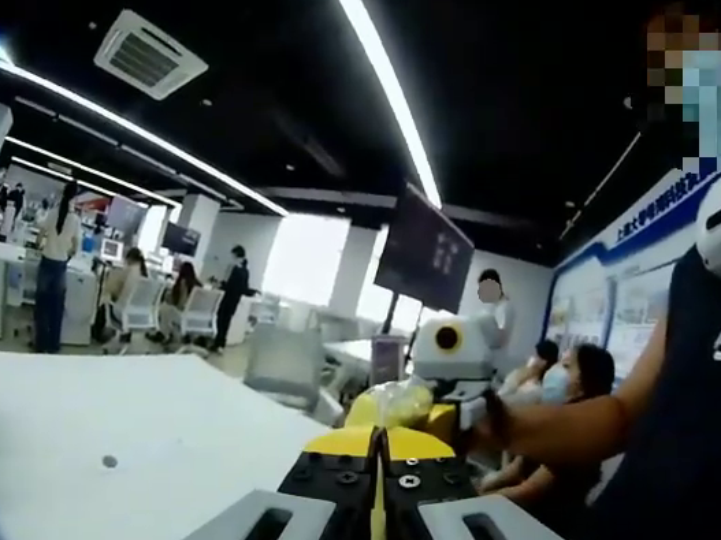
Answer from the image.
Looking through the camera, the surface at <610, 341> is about 1.540 m away.
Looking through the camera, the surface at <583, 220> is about 2.659 m away.
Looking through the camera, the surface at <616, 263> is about 1.776 m away.
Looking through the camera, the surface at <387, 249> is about 0.873 m away.
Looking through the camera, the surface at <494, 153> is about 2.474 m away.
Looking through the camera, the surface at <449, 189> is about 3.478 m away.
